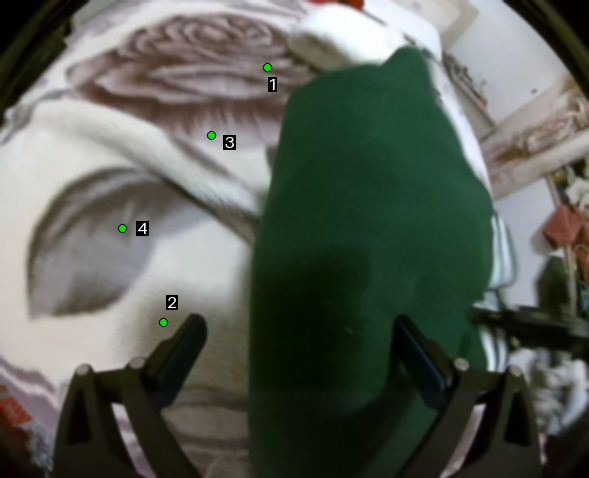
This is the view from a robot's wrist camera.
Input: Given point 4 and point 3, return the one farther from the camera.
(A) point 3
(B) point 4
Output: (A)
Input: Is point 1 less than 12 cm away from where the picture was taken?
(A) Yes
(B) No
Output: (B)
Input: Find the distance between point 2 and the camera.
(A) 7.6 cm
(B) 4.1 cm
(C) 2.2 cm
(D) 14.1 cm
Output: (D)
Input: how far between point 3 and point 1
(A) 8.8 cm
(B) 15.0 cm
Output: (B)
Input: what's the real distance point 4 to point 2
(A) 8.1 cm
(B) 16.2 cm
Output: (A)
